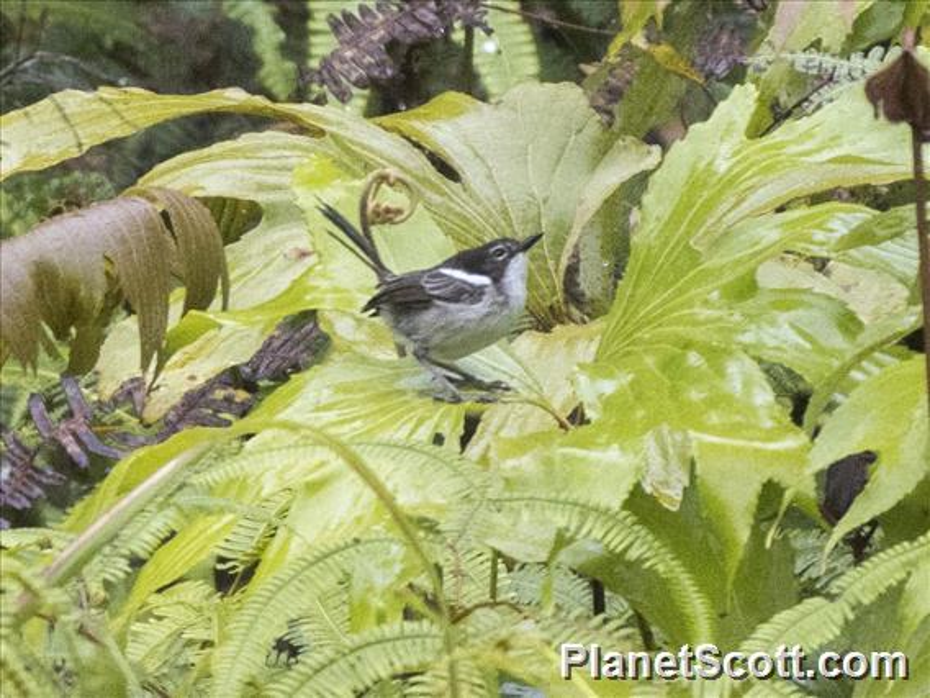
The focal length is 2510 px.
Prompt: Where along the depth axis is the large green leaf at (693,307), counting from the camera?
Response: 1.200 m

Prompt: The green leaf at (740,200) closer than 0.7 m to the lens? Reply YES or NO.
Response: NO

